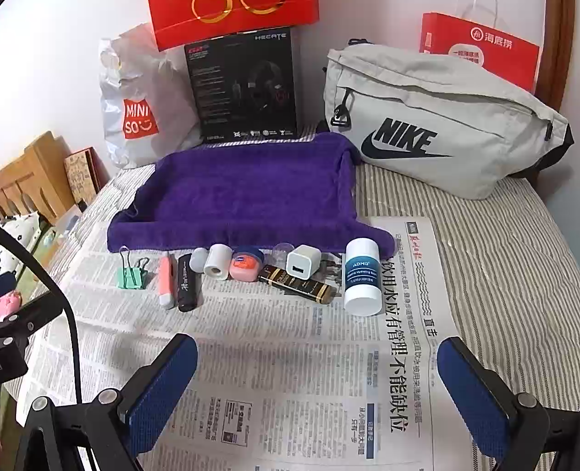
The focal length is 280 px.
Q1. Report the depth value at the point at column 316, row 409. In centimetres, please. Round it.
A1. Around 20 cm.

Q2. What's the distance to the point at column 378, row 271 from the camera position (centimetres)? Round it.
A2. 27 cm.

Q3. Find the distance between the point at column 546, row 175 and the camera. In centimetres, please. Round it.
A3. Looks like 45 cm.

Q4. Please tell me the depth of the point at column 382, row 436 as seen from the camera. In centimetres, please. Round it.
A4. The point at column 382, row 436 sits about 18 cm away.

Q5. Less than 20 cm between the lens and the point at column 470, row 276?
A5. no

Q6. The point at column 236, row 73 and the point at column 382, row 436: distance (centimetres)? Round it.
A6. roughly 58 cm

